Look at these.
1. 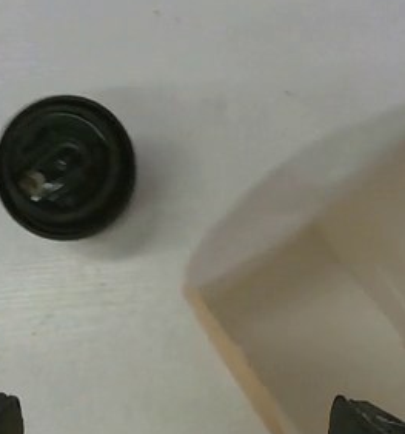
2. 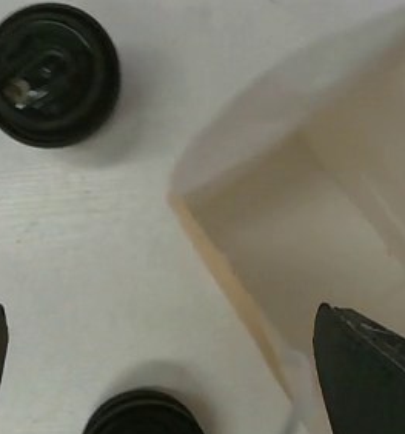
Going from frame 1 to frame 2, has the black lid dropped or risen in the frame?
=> risen
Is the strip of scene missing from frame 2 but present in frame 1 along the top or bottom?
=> top
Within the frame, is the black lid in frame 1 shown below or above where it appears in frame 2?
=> below
